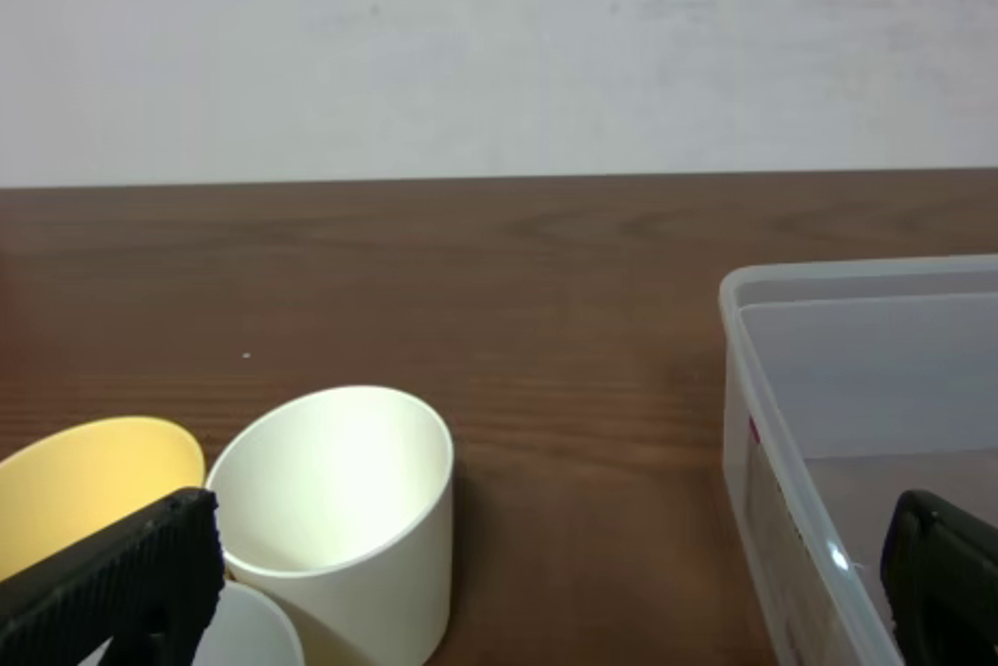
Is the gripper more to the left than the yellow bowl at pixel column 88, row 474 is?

no

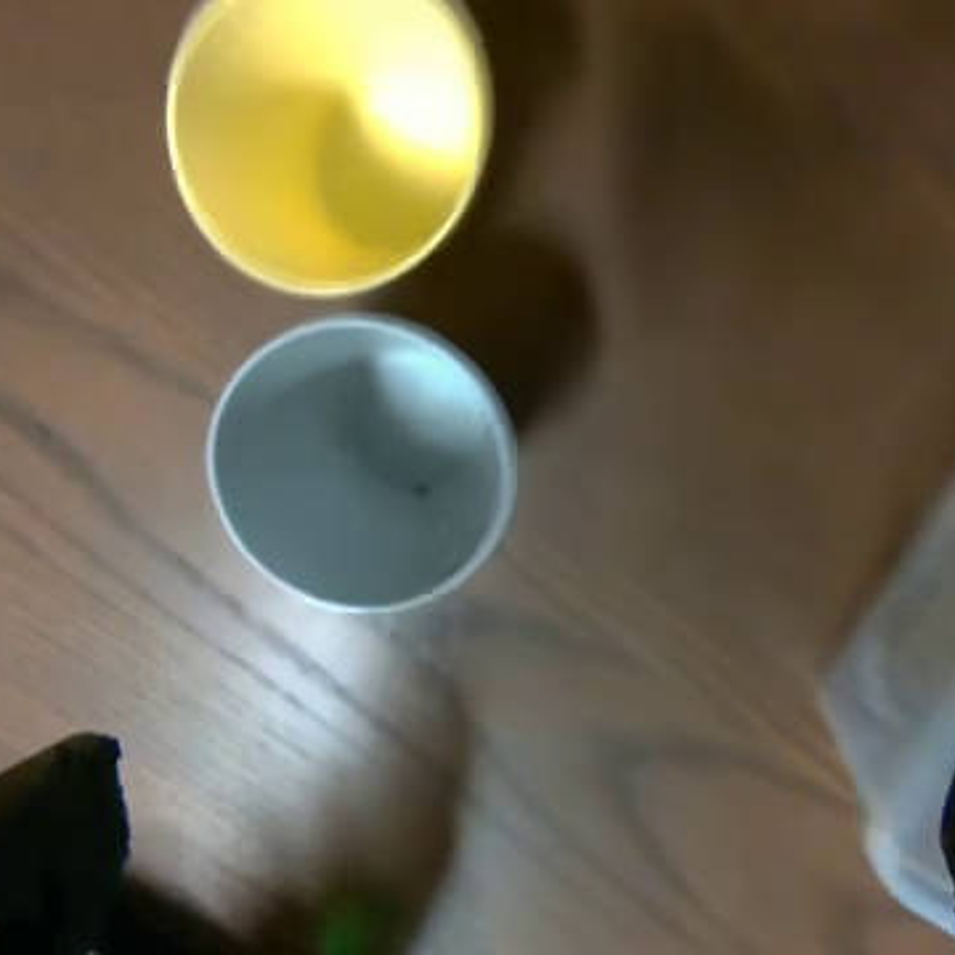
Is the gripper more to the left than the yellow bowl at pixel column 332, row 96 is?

no

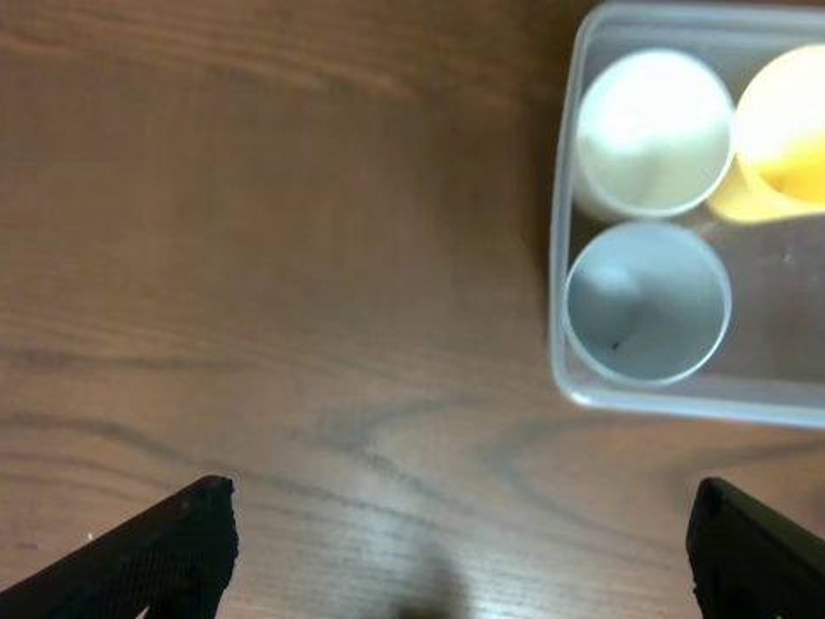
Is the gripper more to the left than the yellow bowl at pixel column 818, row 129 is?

yes

